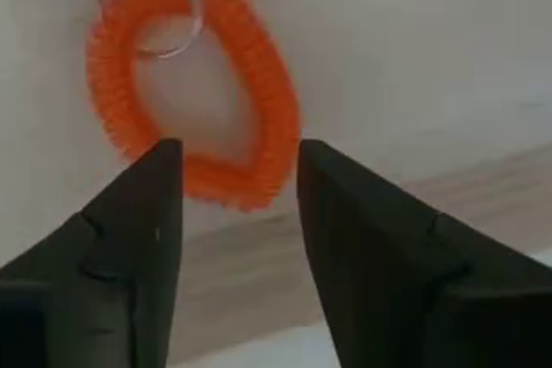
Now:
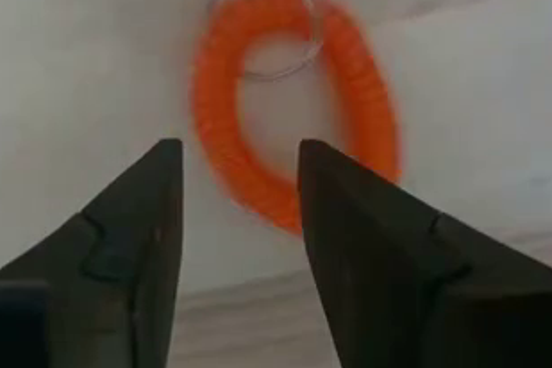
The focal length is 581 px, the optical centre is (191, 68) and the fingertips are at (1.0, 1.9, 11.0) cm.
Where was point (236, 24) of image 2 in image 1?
[126, 8]
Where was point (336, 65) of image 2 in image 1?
[228, 39]
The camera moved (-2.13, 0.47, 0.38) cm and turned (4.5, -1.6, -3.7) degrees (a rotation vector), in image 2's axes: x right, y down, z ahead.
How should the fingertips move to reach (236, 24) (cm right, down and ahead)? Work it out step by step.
Same point in image 1: (126, 8)
Lens distortion: small
Without the rotation = (126, 8) rotated by (-4.5, 1.6, 3.7) degrees = (145, 50)
Parallax in x = 145 - 236 = -91 px
Pixels from centre = 145 - 191 = -46 px
Depth = (focal length * move right - pixels from centre * move ahead) / parallax = (581 * (-2.13) - (-46) * 0.38) / (-91) = (-1237.53 - (-17.48)) / (-91) = -1220.05 / (-91) = 13.4 cm
Right of the camera = (x - centre x) * depth / focal length = (236 - 191) * 13.4 / 581 = 1.0 cm
Down from the camera = (y - centre y) * depth / focal length = (24 - 68) * 13.4 / 581 = -1.0 cm
Offset = (right, down, depth) - fingertips = (1.0, -1.0, 13.4) - (1.0, 1.9, 11.0) = (0.0, -2.9, 2.4) cm
Between the fingers? no
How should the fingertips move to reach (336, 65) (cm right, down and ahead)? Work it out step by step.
Same point in image 1: (228, 39)
Lens distortion: small
Without the rotation = (228, 39) rotated by (-4.5, 1.6, 3.7) degrees = (245, 88)
Parallax in x = 245 - 336 = -91 px
Pixels from centre = 245 - 191 = 54 px
Depth = (focal length * move right - pixels from centre * move ahead) / parallax = (581 * (-2.13) - 54 * 0.38) / (-91) = (-1237.53 - 20.52) / (-91) = -1258.05 / (-91) = 13.8 cm
Right of the camera = (x - centre x) * depth / focal length = (336 - 191) * 13.8 / 581 = 3.4 cm
Down from the camera = (y - centre y) * depth / focal length = (65 - 68) * 13.8 / 581 = -0.1 cm
Offset = (right, down, depth) - fingertips = (3.4, -0.1, 13.8) - (1.0, 1.9, 11.0) = (2.4, -2.0, 2.8) cm
Between the fingers? no
